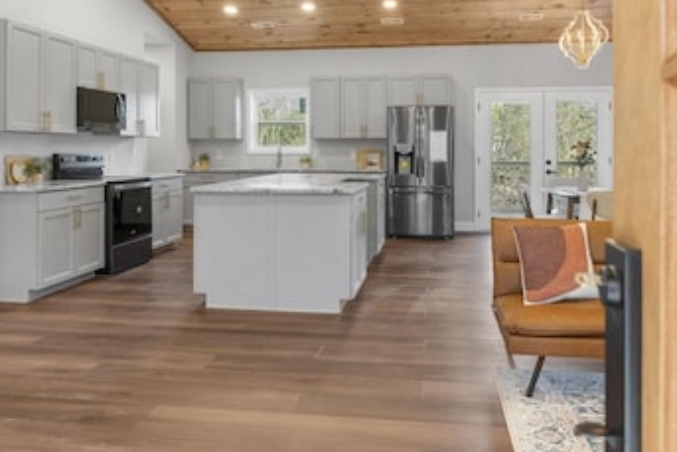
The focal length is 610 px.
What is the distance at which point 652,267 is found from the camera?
1.52 feet

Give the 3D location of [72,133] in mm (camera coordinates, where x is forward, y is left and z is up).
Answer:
(5821, 2510, 895)

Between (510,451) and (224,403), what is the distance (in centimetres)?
133

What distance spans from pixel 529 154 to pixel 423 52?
2103 mm

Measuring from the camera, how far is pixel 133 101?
6902 millimetres

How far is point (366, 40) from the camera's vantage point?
8.44 m

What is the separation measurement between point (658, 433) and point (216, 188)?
14.4 feet

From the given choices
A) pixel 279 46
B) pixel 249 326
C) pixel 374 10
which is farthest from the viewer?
pixel 279 46

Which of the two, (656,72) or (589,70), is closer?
(656,72)

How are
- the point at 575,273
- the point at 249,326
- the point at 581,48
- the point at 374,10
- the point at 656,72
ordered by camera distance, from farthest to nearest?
the point at 374,10, the point at 581,48, the point at 249,326, the point at 575,273, the point at 656,72

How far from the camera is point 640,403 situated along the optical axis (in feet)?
1.65

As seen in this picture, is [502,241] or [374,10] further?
[374,10]

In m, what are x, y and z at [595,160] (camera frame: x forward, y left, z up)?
(8.28, -3.56, 0.91)

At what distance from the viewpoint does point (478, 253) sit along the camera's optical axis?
708 cm

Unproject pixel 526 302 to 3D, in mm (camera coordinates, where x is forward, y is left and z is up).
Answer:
(3182, -974, -388)

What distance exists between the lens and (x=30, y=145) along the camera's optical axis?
18.7 ft

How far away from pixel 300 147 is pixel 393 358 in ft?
19.2

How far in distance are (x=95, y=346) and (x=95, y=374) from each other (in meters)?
0.51

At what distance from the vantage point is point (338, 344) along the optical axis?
3894 mm

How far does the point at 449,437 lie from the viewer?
2664 millimetres

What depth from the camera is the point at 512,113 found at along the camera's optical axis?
27.7 ft

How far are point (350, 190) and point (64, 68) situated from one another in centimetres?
306

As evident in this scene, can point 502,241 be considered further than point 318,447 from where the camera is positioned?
Yes
